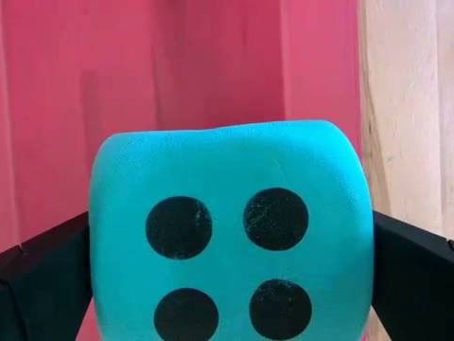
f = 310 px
1. What about the teal die seen at (x=227, y=227), within 1.9 centimetres of the jaw tips?
[A] No
[B] Yes
[A]
